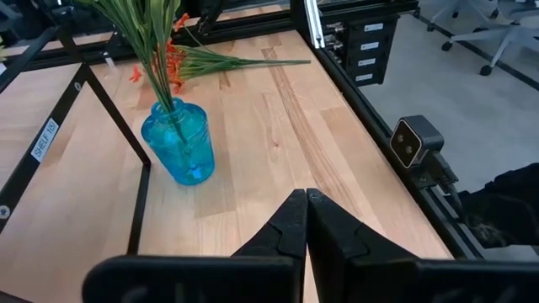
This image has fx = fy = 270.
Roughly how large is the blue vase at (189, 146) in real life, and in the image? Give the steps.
Actual span ≈ 10.4 cm
Edge pixels: (157, 102), (210, 174)
Apparent span = √((210 − 157)² + (174 − 102)²) = 89 px
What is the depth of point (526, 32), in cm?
198.5
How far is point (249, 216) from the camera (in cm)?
29.9
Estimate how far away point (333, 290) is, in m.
0.07
